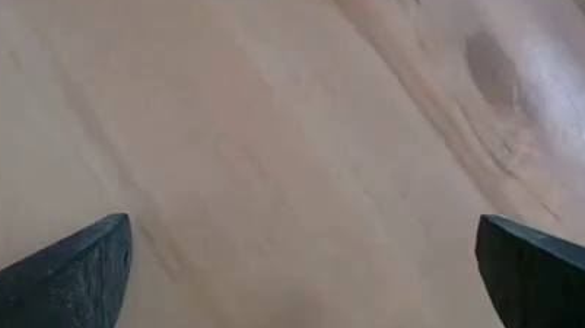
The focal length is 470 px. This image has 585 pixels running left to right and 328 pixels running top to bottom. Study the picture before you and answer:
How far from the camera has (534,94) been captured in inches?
6.12

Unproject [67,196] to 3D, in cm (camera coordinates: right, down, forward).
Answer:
(-5.4, 0.8, 11.0)

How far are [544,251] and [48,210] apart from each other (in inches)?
4.12

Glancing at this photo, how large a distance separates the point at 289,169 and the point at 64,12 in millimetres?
71

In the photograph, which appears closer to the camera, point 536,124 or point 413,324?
point 413,324

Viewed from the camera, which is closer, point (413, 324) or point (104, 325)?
point (104, 325)

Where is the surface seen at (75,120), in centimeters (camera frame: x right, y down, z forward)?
(-5.4, -1.1, 11.4)

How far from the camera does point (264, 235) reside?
0.400 ft

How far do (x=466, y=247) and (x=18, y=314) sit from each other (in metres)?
0.114

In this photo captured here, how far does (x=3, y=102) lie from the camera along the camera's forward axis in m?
0.110

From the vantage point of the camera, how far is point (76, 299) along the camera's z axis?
80 millimetres

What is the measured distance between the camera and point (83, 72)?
0.117m

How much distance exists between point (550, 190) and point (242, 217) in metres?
0.096

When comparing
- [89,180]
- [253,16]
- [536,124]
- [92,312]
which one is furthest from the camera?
[536,124]

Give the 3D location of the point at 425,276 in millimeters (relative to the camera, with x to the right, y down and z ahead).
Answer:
(36, 31, 132)

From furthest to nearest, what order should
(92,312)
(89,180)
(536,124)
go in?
(536,124) > (89,180) > (92,312)

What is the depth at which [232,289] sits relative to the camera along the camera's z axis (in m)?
0.117

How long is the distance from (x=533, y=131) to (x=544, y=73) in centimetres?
2.1

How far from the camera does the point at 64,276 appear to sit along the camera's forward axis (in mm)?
76

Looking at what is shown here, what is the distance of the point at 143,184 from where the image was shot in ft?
0.380

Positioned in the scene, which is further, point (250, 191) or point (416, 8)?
point (416, 8)

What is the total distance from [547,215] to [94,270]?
12.9 cm

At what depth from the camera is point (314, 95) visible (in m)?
0.133
